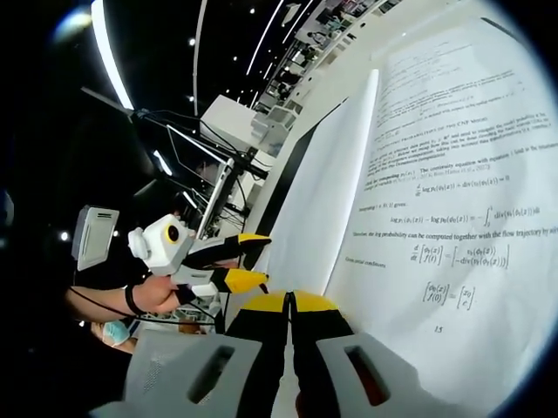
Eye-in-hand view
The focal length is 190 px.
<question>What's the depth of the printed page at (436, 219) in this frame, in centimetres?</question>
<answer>6.1</answer>
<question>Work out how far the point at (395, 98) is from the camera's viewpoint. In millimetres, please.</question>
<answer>117</answer>
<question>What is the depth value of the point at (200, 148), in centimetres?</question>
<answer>48.3</answer>
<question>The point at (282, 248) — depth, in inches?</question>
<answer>8.4</answer>
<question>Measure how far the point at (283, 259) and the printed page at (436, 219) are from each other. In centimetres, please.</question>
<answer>15.8</answer>
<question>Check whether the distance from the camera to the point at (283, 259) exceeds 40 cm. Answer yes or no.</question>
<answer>no</answer>
